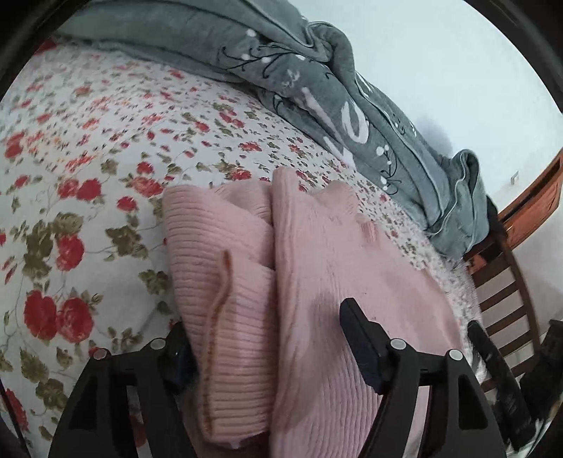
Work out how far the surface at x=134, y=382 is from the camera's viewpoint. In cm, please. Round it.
I'd say 5 cm.
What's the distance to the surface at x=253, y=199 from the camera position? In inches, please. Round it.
That's 6 in.
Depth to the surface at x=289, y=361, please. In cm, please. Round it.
Around 8 cm.
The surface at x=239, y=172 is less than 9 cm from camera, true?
No
